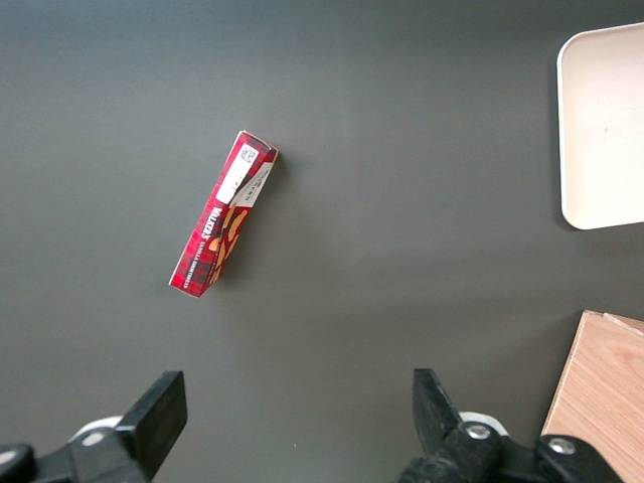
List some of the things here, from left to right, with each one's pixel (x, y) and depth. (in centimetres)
1. red cookie box: [250, 161], 44.0 cm
2. white plastic tray: [601, 72], 52.2 cm

